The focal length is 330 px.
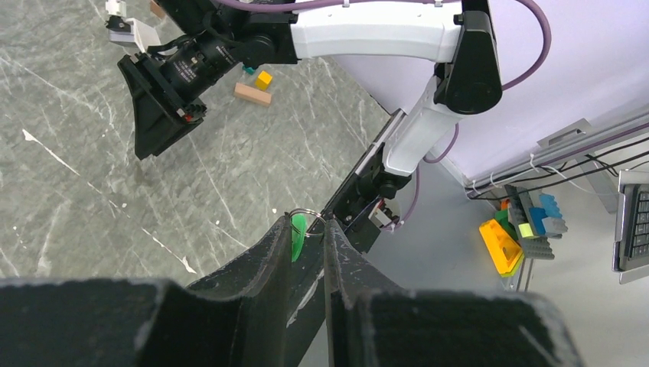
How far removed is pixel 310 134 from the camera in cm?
72.3

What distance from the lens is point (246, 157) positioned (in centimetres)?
63.2

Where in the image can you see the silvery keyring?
[308,212]

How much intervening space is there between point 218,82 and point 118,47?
0.179 m

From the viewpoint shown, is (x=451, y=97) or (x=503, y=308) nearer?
(x=503, y=308)

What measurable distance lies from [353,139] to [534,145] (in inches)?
16.87

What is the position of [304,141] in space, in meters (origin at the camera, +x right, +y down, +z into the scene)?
(-0.042, -0.095, 0.709)

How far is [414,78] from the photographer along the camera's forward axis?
81.7cm

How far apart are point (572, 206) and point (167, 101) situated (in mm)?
1083

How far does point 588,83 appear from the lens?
0.651m

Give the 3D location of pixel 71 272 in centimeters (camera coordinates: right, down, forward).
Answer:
(-34.5, 11.9, 44.7)

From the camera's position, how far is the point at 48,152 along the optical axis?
482mm

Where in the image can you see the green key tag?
(298, 235)

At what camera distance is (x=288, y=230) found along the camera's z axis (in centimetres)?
12.4

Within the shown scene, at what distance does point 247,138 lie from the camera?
64.8 cm

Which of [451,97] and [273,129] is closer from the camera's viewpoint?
[451,97]

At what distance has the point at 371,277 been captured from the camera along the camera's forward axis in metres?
0.082

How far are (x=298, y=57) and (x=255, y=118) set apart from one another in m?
0.300
